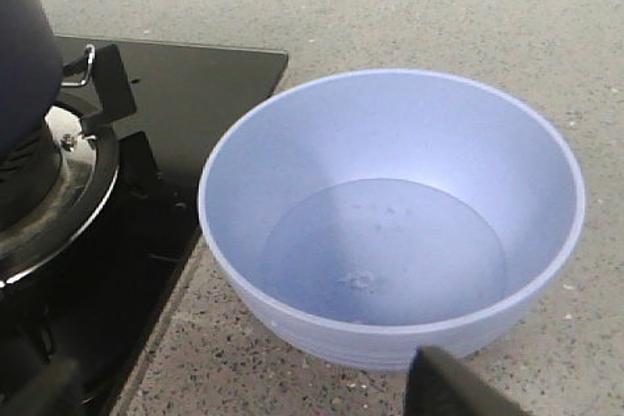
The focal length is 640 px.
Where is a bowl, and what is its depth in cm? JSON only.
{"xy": [390, 212], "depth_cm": 31.6}
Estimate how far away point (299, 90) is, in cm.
30.1
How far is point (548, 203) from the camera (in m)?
0.251
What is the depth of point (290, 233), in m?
0.315
